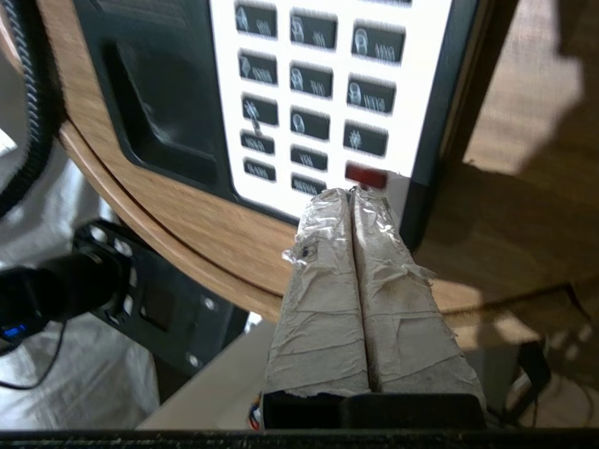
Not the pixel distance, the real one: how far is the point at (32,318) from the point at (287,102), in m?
Straight line: 0.458 m.
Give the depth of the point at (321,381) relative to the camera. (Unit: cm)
Close to 7.2 cm.
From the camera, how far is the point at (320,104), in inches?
That's 5.2 in.
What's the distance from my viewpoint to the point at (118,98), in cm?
Around 18.8 cm.
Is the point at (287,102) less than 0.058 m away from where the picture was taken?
no
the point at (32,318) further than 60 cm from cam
no
